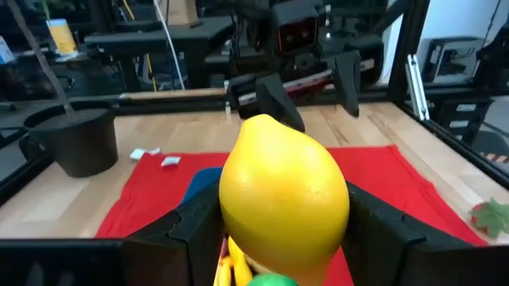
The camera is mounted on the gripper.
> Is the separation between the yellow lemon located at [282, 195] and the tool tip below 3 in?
Yes.
